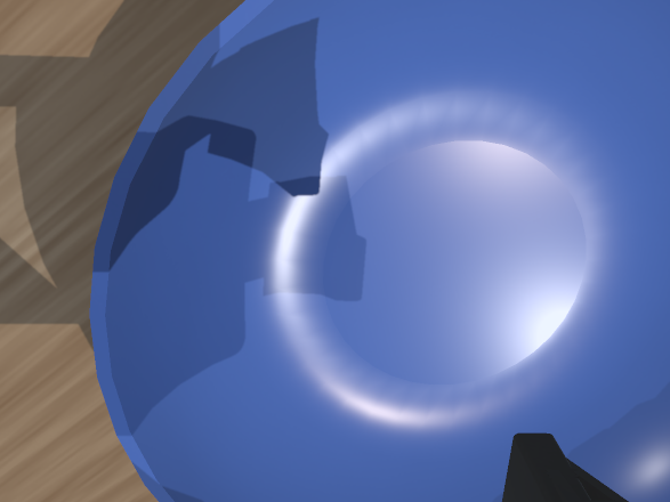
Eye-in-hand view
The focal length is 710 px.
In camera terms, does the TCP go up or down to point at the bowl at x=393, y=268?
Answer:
up
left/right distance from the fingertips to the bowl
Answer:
3.9cm to the right
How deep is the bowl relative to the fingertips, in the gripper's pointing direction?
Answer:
6.4cm
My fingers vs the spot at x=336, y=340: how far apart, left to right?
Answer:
2.5cm to the right
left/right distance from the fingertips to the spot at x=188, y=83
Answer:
0.4cm to the left
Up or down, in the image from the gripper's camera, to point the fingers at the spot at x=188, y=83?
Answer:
up
